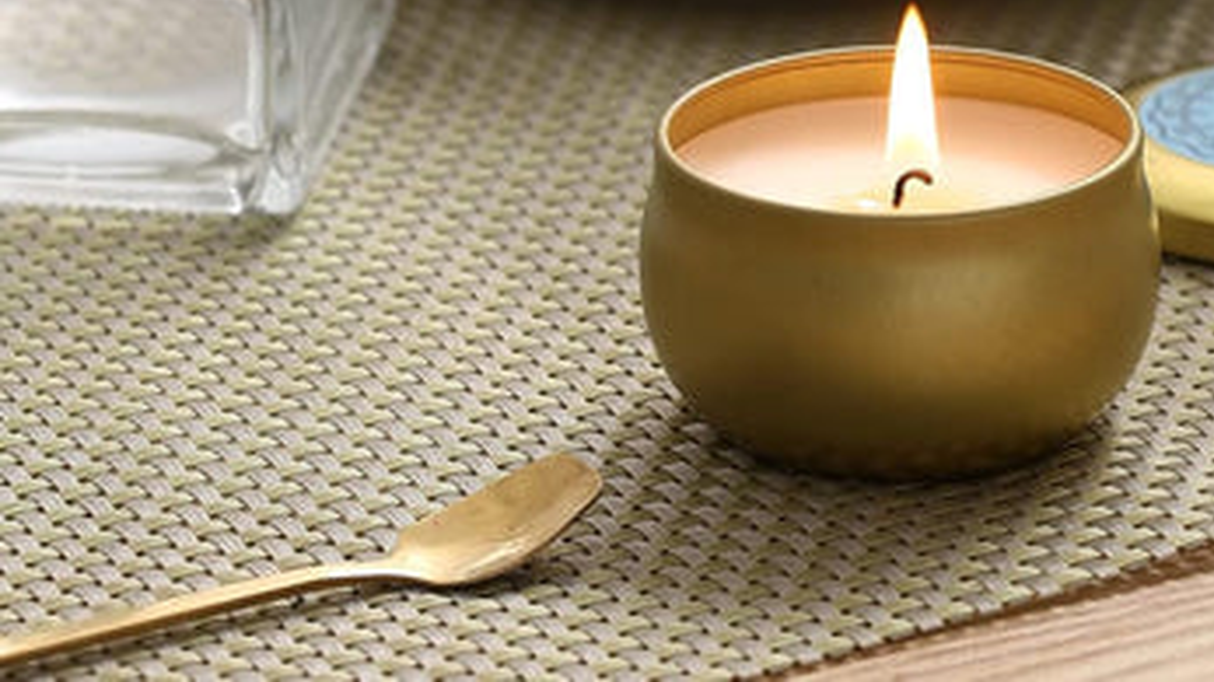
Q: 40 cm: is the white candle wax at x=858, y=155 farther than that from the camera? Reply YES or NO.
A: YES
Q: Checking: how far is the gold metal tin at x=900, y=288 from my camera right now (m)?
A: 0.60
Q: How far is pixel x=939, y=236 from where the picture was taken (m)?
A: 0.60
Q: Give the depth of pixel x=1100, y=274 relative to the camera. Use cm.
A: 61
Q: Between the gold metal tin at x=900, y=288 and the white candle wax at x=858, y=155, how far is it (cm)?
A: 4
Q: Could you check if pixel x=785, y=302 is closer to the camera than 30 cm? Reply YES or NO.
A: NO
